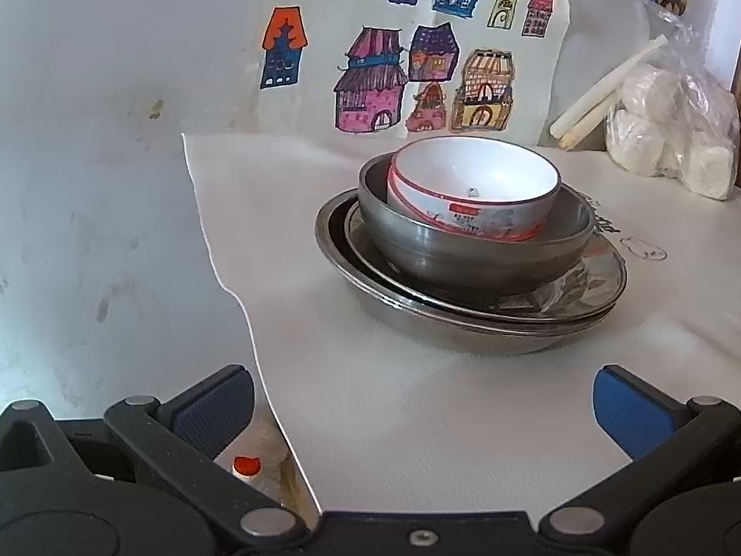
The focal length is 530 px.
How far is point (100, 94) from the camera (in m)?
0.397
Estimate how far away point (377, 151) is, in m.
0.509
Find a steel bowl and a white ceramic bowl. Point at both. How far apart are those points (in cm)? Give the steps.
Steel bowl: pixel (486, 268), depth ≈ 23.6 cm
White ceramic bowl: pixel (486, 169), depth ≈ 28.8 cm
Offset across the image ≈ 5.2 cm
Depth offset = 28.8 - 23.6 = 5.2 cm
Distance = sqrt(offset across the image^2 + depth offset^2) = sqrt(5.2^2 + 5.2^2) = 7.4 cm
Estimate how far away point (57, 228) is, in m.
0.426
